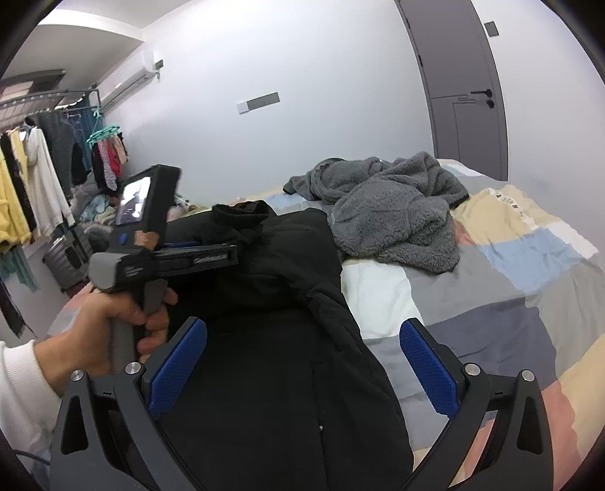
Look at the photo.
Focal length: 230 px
- Between point (171, 101) and point (394, 210), what's the distance, in inches? Number only.
= 83.5
- Between point (163, 386) and point (436, 140), what's the distance, in inches? Number only.
= 86.4
- Between point (320, 308) and point (401, 119), what's the distance, in inches? Number only.
= 76.3
- In this picture, how far from the camera is point (391, 399), in inches? Number only.
= 6.5
- How far does the camera sit from point (171, 101), in inches? Number only.
= 58.9
